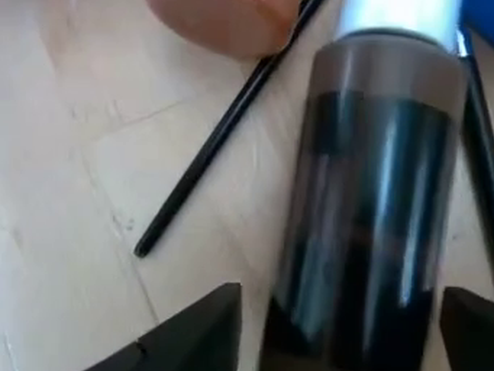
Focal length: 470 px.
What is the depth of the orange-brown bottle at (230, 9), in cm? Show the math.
Physical size ≈ 3.1 cm
Endpoints: (152, 9), (297, 9)
Size in the image = 297 − 152 = 145 px
Distance from the camera = focal length × physical size ÷ size in the image = 470 × 3.1 ÷ 145 = 10.0 cm
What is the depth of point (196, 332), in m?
0.078
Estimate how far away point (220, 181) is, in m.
0.118
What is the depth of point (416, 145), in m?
0.086
